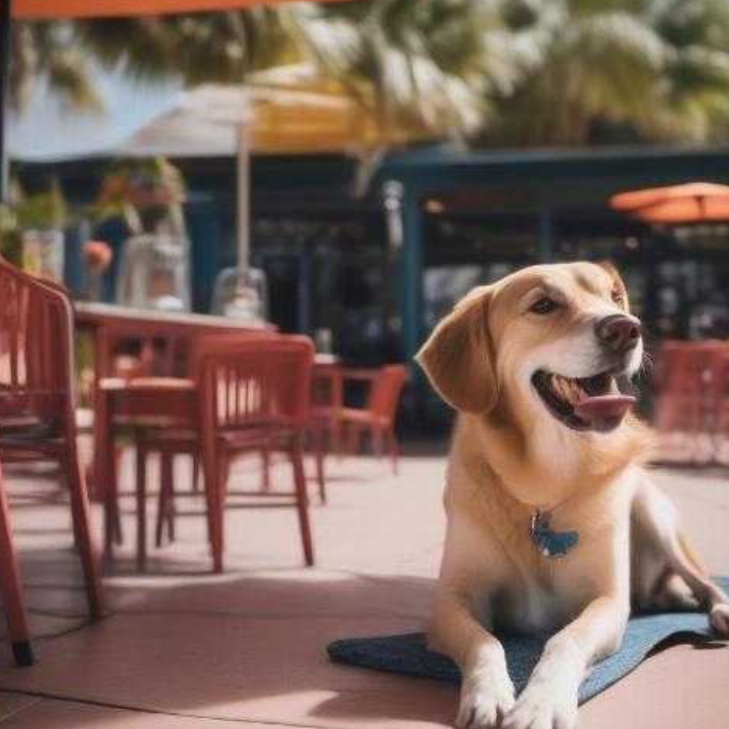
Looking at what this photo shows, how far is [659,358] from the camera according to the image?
985 cm

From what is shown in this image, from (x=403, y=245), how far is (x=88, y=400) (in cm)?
729

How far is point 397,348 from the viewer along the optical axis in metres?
13.4

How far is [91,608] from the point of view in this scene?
9.04 feet

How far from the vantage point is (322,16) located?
15.7 meters

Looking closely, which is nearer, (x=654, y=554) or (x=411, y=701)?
(x=411, y=701)

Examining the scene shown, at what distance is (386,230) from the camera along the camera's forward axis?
536 inches

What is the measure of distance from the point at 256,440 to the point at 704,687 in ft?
6.59

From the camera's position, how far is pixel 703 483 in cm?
631

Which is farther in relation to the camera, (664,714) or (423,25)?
(423,25)

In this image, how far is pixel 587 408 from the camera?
224cm

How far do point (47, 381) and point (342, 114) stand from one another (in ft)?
22.7

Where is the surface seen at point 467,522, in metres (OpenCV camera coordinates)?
(0.25, 0.38, 2.37)

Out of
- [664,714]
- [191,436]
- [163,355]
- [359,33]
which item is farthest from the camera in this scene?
[359,33]

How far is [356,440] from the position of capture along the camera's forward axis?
9501 mm

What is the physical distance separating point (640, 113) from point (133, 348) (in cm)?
1650

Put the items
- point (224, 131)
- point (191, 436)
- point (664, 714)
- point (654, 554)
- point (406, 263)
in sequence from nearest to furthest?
point (664, 714), point (654, 554), point (191, 436), point (224, 131), point (406, 263)

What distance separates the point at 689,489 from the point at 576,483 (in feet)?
12.9

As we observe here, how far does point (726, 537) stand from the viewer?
415 cm

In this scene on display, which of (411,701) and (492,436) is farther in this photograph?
(492,436)

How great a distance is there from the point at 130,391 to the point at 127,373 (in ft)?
9.37

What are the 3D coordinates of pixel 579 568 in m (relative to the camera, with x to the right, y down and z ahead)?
(0.50, 0.48, 2.27)

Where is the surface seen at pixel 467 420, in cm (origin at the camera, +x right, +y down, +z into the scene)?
(27, 15, 255)
